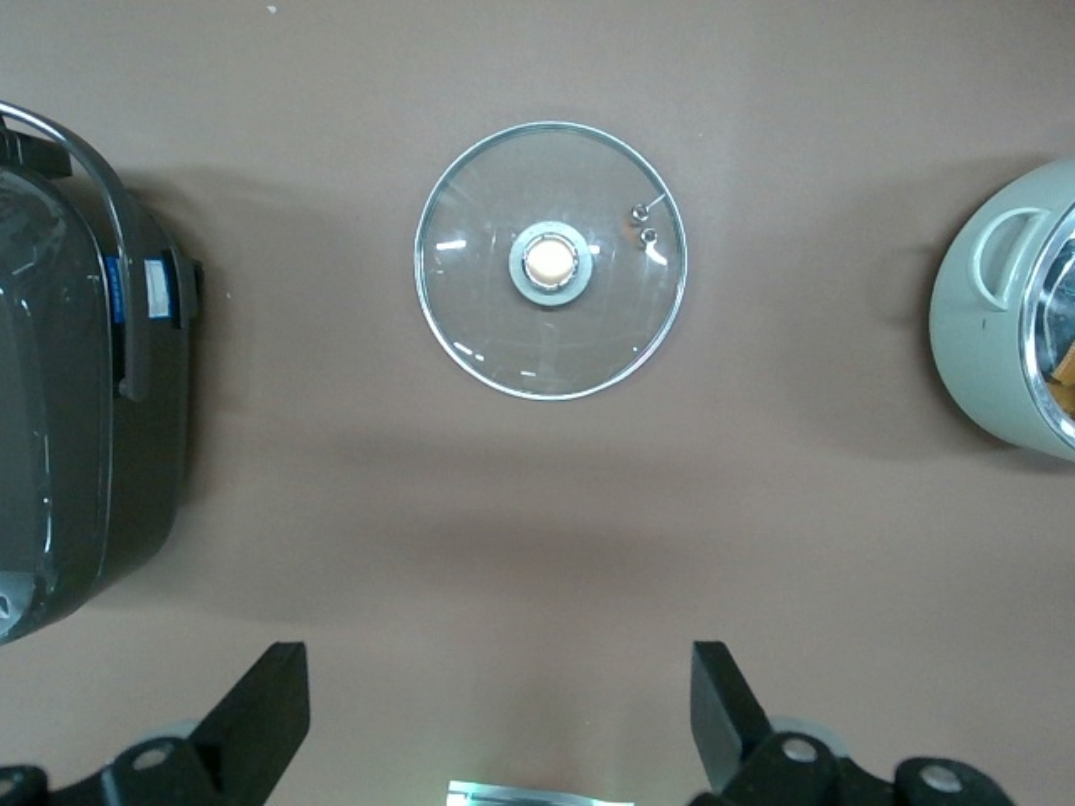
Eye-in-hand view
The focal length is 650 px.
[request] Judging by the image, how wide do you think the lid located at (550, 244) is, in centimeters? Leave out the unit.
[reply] 23.9
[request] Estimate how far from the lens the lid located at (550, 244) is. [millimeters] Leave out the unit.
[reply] 517
